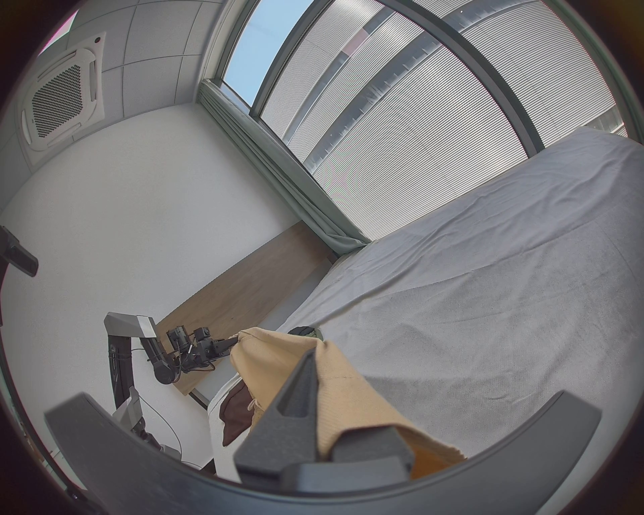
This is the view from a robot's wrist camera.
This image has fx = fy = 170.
Q1. Work out how far point (220, 245) is from the camera's viewpoint. [inches] Return JSON.
A1. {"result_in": 43.1}

Q2. Camera-to-point (195, 387) range? [inches] Return JSON.
A2. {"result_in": 26.7}

Q3. Along the viewing direction, how far away is point (332, 208)? [inches] Return JSON.
A3. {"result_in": 50.9}

Q4. Is point (213, 201) less than 86 in away from where the picture was taken? Return JSON.
A4. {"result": true}

Q5. How far does point (380, 160) lie from the point of view of this shot? [inches] Return JSON.
A5. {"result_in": 39.9}

Q6. Tell me how far into the scene point (225, 375) sits, measured from the camera. [inches] Return JSON.
A6. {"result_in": 31.7}

Q7. how far away is point (202, 321) from the camera in this shot
[inches] Return JSON.
A7. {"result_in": 32.9}

